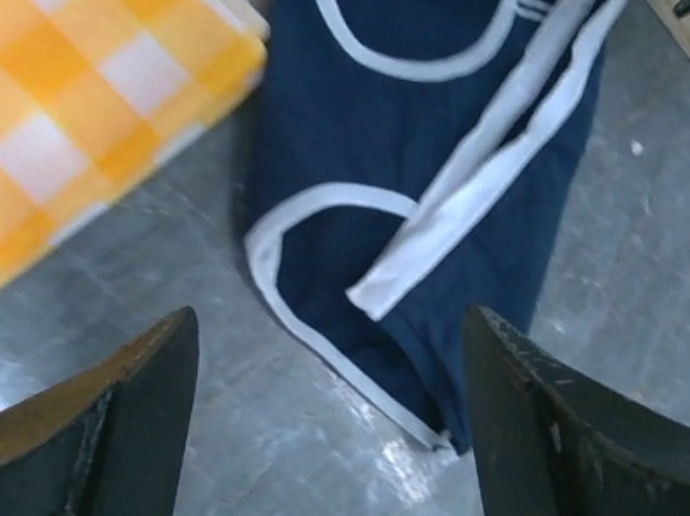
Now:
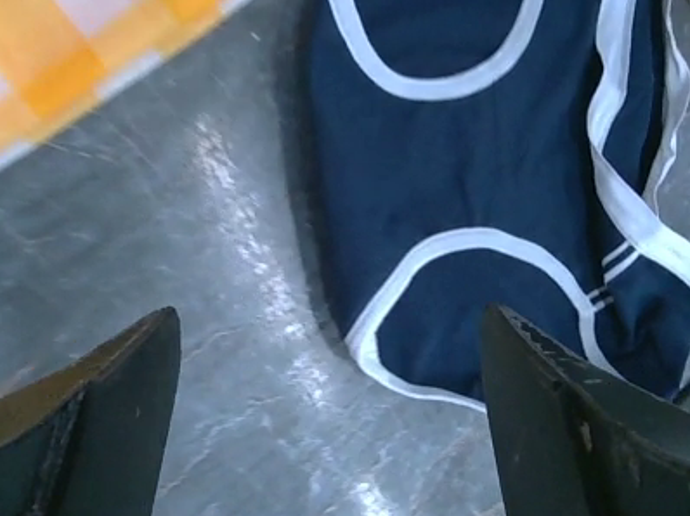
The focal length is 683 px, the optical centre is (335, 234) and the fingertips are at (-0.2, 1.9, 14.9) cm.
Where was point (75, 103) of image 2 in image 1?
[138, 169]
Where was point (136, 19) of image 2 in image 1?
[180, 98]
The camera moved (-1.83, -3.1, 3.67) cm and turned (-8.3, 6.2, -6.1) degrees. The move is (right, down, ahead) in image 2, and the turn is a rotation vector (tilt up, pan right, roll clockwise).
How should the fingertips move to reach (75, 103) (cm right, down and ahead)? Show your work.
In image 1: (138, 169)
Lens distortion: small
Without the rotation = (138, 169) rotated by (8.3, -6.2, 6.1) degrees = (62, 36)
Parallax in y = 36 − 103 = -67 px
Pixels from centre = 36 − 234 = -198 px
Depth = (focal length × move down − pixels from centre × move ahead) / parallax = (683 × (-3.1) − (-198) × 3.67) / (-67) = (-2117.3 − (-726.66)) / (-67) = -1390.64 / (-67) = 20.8 cm
Right of the camera = (x − centre x) × depth / focal length = (75 − 335) × 20.8 / 683 = -7.9 cm
Down from the camera = (y − centre y) × depth / focal length = (103 − 234) × 20.8 / 683 = -4.0 cm
Offset = (right, down, depth) − fingertips = (-7.9, -4.0, 20.8) − (-0.2, 1.9, 14.9) = (-7.7, -5.9, 5.9) cm
Is that point where the fingertips would close? no
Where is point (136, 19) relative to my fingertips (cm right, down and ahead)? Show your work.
In image 1: (180, 98)
Lens distortion: small
Without the rotation = (180, 98) rotated by (8.3, -6.2, 6.1) degrees = (114, -36)
Parallax in y = -36 − 19 = -55 px
Pixels from centre = -36 − 234 = -270 px
Depth = (focal length × move down − pixels from centre × move ahead) / parallax = (683 × (-3.1) − (-270) × 3.67) / (-55) = (-2117.3 − (-990.9)) / (-55) = -1126.4 / (-55) = 20.5 cm
Right of the camera = (x − centre x) × depth / focal length = (136 − 335) × 20.5 / 683 = -6.0 cm
Down from the camera = (y − centre y) × depth / focal length = (19 − 234) × 20.5 / 683 = -6.5 cm
Offset = (right, down, depth) − fingertips = (-6.0, -6.5, 20.5) − (-0.2, 1.9, 14.9) = (-5.8, -8.4, 5.6) cm
Is that point where the fingertips would close? no
